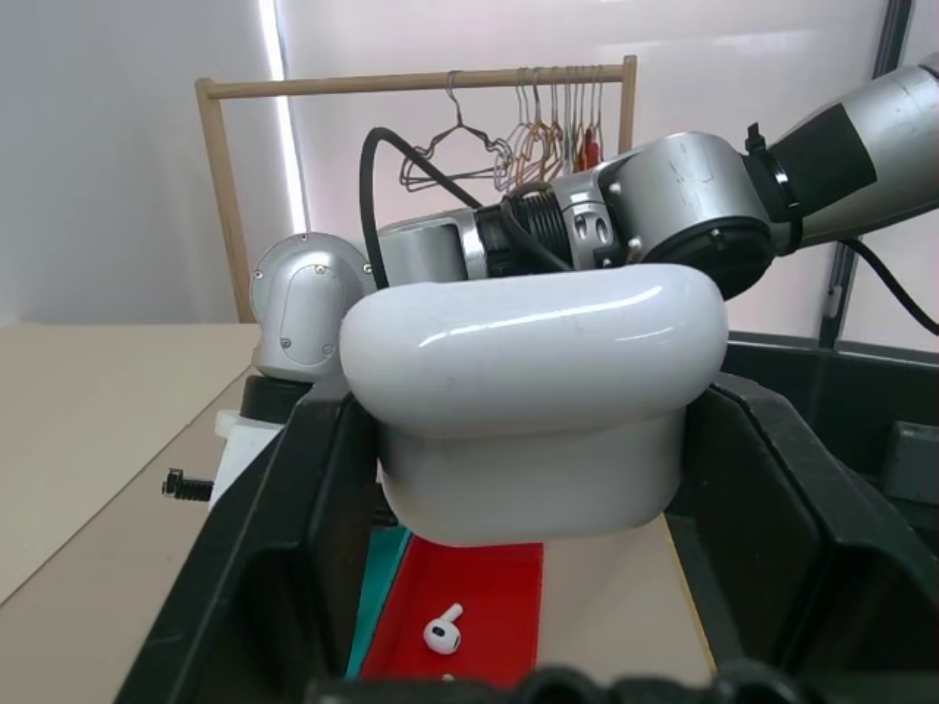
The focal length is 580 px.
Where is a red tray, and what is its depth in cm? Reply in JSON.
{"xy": [503, 659], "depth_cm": 27.5}
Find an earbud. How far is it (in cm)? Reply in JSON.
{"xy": [442, 637], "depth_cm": 28.4}
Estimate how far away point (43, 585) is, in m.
0.329
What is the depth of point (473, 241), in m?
0.277
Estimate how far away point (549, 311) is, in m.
0.078
